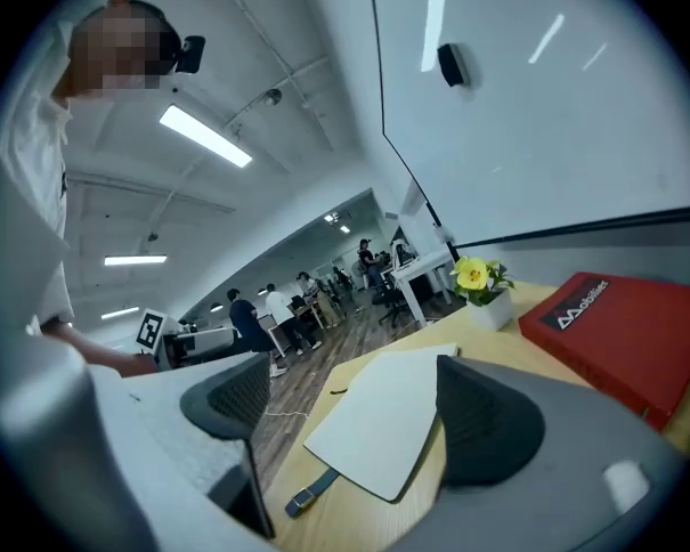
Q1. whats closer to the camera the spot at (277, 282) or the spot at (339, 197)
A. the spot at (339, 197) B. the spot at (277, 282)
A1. A

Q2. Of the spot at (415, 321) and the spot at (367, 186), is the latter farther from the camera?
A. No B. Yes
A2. B

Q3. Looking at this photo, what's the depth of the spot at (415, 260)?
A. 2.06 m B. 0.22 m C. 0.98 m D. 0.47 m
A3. A

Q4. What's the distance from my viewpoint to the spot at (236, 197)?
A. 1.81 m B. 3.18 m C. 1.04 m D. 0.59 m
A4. B

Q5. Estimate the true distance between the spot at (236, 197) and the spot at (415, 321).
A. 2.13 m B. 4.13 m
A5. B

